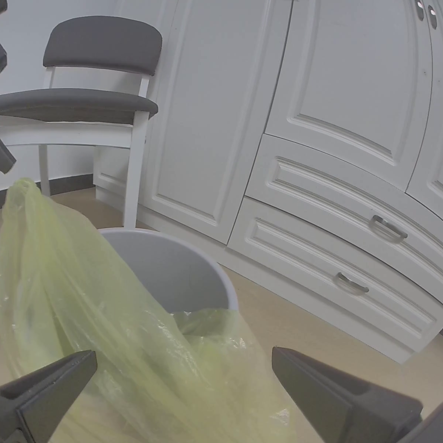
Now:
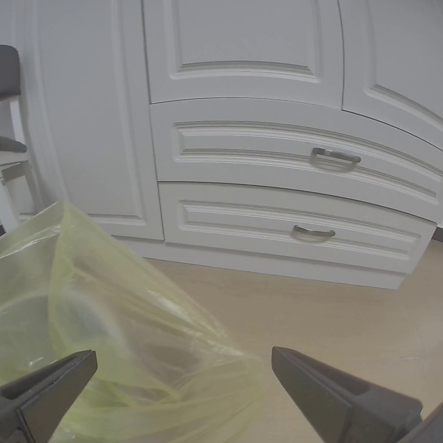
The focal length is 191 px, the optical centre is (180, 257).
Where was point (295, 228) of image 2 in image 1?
[339, 275]
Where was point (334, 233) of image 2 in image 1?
[368, 291]
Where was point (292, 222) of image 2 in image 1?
[338, 268]
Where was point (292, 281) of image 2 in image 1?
[319, 321]
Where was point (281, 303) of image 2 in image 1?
[305, 333]
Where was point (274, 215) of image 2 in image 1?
[326, 258]
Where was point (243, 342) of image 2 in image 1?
[267, 350]
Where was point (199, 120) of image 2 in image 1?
[297, 161]
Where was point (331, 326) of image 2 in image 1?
[340, 368]
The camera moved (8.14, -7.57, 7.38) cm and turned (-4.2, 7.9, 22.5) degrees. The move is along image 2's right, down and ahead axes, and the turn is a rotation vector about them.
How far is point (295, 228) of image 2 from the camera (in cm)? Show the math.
Match in image 1: (339, 275)
Lens distortion: too large to triangulate
Depth ~ 41.8 cm
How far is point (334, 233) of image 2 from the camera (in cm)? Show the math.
Match in image 1: (368, 291)
Lens distortion: too large to triangulate
Depth ~ 38.9 cm
